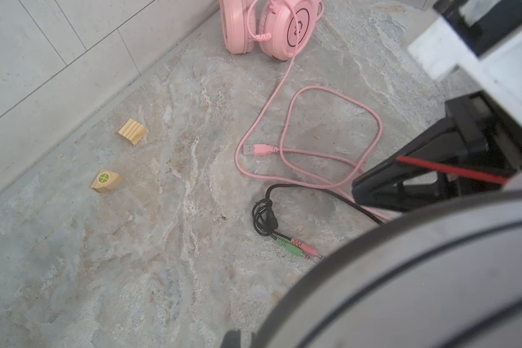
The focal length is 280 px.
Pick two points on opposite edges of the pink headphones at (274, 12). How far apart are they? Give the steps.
Real size ~ 16.2 cm
Opposite edges: (220, 5), (319, 18)
Size in the image = sqrt((319 - 220)**2 + (18 - 5)**2) = 100 px
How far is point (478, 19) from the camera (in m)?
0.137
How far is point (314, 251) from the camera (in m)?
0.339
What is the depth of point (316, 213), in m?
0.365
